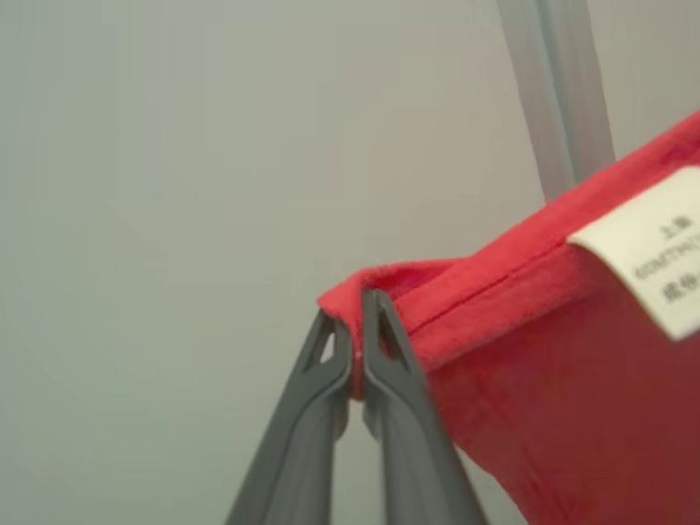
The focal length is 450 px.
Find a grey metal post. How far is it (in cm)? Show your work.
Location: (553, 85)
Edge pixels: (517, 83), (598, 63)
Span in pixels = √((598 - 517)² + (83 - 63)²) = 83 px
Actual span ≈ 6.8 cm
Depth = focal length × actual span / span in pixels = 450 × 6.8 / 83 = 36.9 cm
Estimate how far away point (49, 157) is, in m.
0.367
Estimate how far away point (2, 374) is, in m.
0.413
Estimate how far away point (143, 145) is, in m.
0.366
